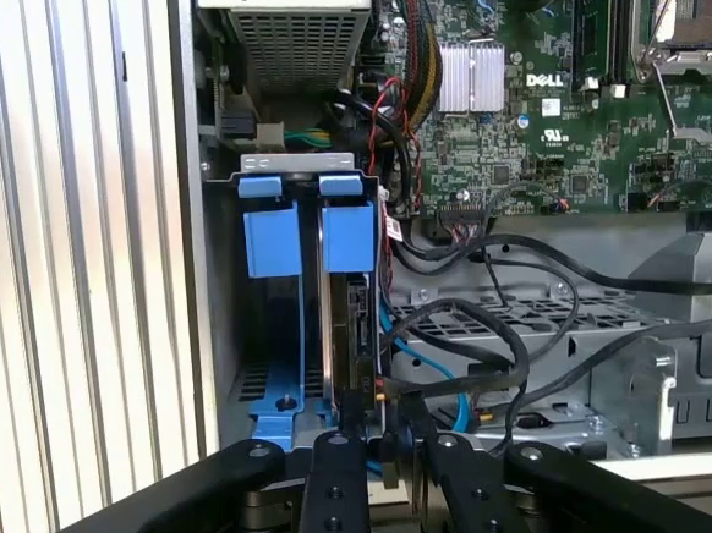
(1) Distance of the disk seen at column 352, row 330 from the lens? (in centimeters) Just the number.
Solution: 20
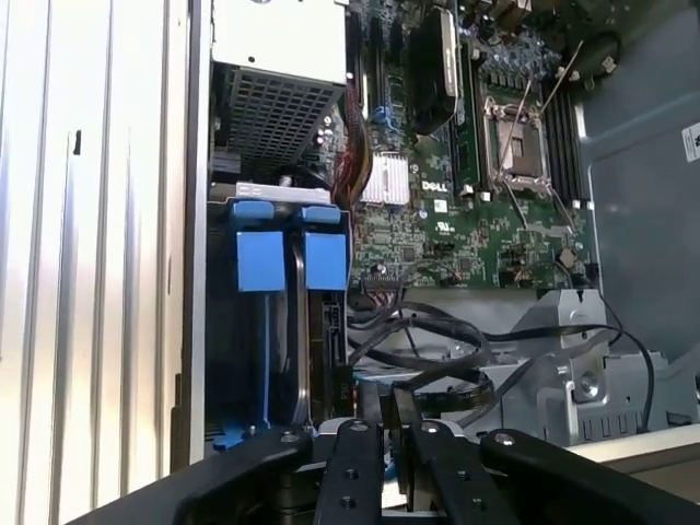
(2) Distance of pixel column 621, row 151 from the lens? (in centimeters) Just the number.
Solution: 43
